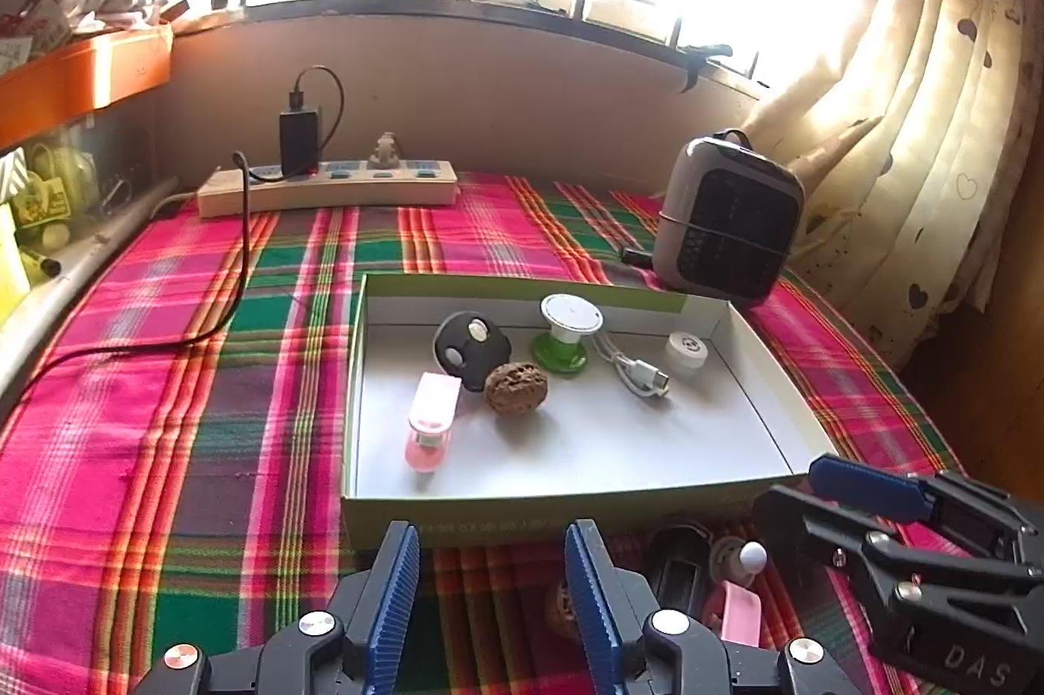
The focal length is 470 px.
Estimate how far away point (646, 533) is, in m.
0.191
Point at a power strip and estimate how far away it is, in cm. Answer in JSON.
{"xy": [348, 181], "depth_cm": 37.9}
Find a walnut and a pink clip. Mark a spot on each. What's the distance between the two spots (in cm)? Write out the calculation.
Walnut: at (517, 386), depth: about 21.2 cm
Pink clip: at (433, 410), depth: about 19.1 cm
Offset across the image: about 3.7 cm
Depth offset = 21.2 - 19.1 = 2.1 cm
Straight-line distance = sqrt(offset across the image^2 + depth offset^2) = sqrt(3.7^2 + 2.1^2) = 4.3 cm
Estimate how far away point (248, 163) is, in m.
0.474
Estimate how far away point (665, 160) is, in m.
0.548
